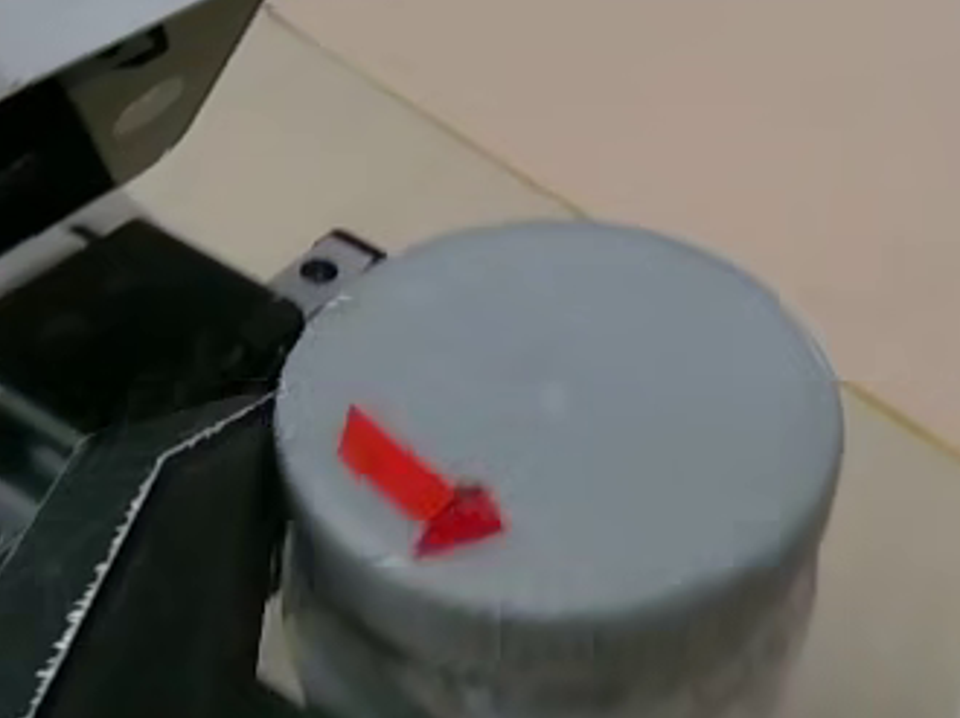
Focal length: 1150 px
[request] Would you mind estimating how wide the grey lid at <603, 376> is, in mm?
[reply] 45 mm
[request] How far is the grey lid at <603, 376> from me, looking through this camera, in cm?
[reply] 9.7 cm
